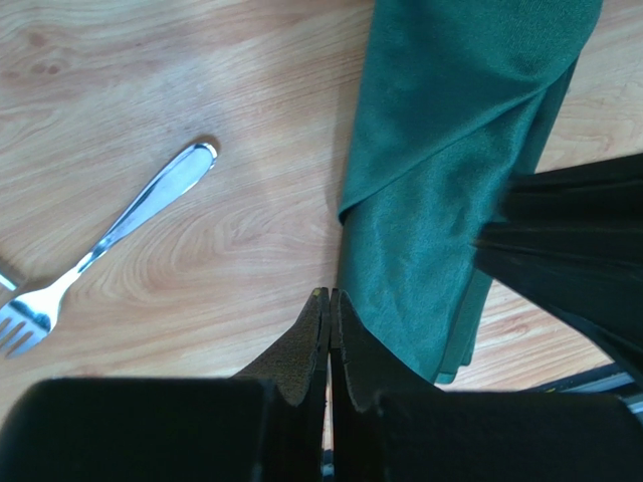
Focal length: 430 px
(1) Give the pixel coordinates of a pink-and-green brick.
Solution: I don't see the pink-and-green brick anywhere in the frame.
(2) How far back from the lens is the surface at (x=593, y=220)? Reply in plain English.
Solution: Relative to the camera, the surface at (x=593, y=220) sits at a depth of 8.1 centimeters.
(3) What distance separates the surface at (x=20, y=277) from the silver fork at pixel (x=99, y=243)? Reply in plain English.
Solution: The surface at (x=20, y=277) and the silver fork at pixel (x=99, y=243) sit about 4.6 centimeters from each other.
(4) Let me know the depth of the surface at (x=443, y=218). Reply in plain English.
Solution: The surface at (x=443, y=218) lies at roughly 21.4 centimeters from the camera.
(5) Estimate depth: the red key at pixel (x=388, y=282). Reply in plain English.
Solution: I can't see the red key here.
